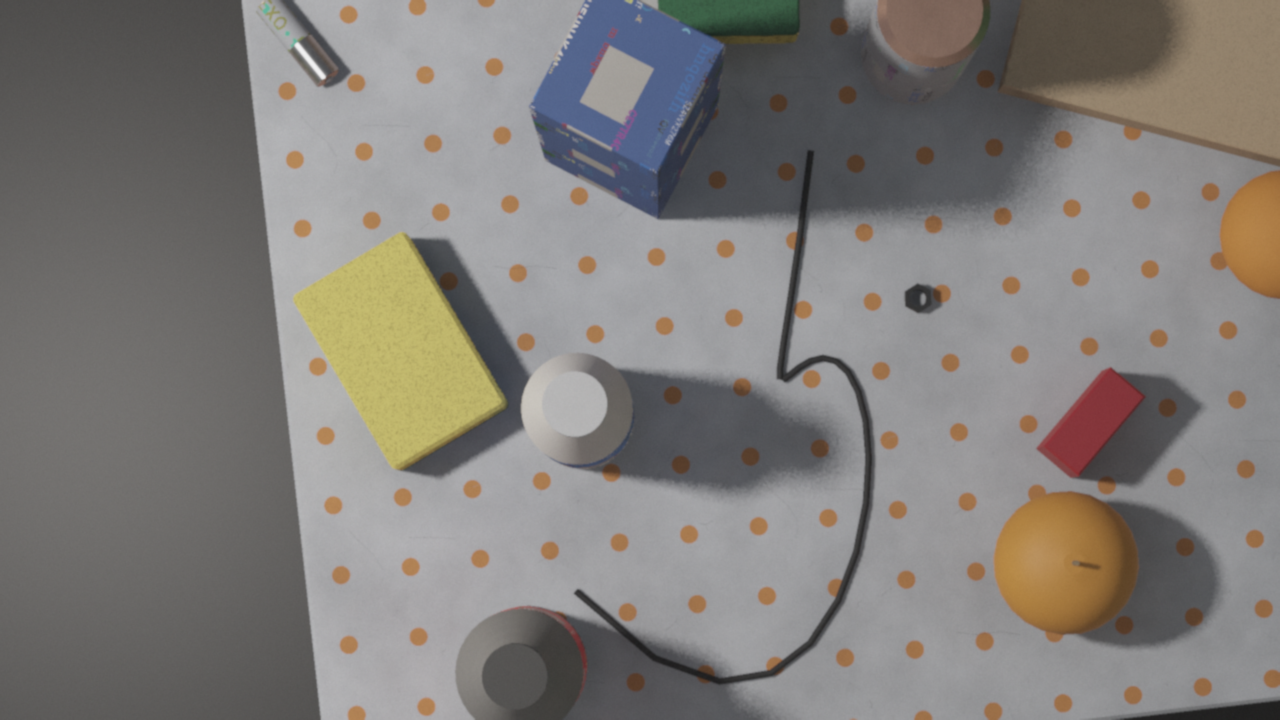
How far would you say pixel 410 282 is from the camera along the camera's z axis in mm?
1610

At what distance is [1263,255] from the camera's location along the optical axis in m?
1.59

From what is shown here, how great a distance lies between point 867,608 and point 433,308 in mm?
264

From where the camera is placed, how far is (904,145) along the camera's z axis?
1.65 meters

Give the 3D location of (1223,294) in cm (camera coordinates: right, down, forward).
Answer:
(29.4, -3.3, 164.0)

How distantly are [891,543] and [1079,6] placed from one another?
0.28 metres

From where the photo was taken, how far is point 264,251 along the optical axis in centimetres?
247.7

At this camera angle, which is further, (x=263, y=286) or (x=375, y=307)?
(x=263, y=286)

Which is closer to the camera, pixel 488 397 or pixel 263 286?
pixel 488 397

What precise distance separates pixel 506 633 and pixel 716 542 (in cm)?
16.1

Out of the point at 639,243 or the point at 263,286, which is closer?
the point at 639,243

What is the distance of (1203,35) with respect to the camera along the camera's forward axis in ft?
5.33

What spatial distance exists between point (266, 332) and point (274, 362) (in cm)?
2.4

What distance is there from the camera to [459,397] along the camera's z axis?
1607mm

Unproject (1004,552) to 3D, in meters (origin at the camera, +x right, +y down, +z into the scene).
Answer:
(0.178, 0.094, 1.586)

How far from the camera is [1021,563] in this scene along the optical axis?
1.58 meters

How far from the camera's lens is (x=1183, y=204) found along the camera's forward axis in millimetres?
1643
